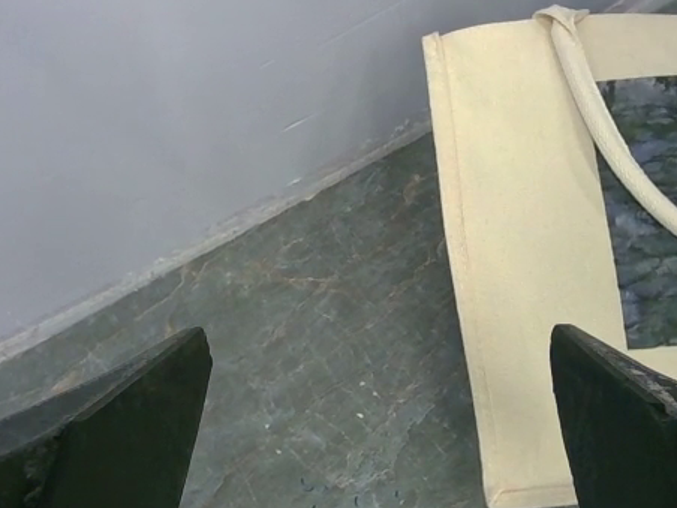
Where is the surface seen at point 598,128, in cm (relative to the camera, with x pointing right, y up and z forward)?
(15.4, 7.5, 33.5)

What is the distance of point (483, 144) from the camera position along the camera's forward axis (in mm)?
371

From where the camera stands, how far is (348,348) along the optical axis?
0.51 metres

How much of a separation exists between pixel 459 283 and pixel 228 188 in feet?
0.88

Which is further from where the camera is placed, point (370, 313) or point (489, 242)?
point (370, 313)

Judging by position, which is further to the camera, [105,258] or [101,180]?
[105,258]

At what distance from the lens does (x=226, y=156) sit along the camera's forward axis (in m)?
0.52

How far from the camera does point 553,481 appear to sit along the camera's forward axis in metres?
0.35

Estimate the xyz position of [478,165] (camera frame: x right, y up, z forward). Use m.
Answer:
(0.090, 0.057, 0.369)

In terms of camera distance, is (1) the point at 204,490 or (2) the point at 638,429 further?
(1) the point at 204,490

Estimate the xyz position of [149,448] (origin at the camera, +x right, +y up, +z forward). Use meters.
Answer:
(-0.036, -0.037, 0.114)

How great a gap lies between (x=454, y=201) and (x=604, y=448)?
0.895 ft

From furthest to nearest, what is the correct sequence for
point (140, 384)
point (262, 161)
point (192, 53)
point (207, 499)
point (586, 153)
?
point (262, 161) > point (207, 499) > point (192, 53) > point (586, 153) > point (140, 384)

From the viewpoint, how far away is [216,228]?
1.923 ft

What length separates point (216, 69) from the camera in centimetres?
45.5

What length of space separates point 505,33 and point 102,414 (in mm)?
360

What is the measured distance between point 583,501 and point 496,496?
0.865 feet

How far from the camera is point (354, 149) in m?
0.58

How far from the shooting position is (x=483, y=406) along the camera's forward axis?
0.37m

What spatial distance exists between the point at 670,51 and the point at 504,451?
0.28 meters

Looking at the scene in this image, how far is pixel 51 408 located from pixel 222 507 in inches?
16.30

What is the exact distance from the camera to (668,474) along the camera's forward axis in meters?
0.08

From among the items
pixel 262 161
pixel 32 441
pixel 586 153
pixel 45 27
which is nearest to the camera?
pixel 32 441
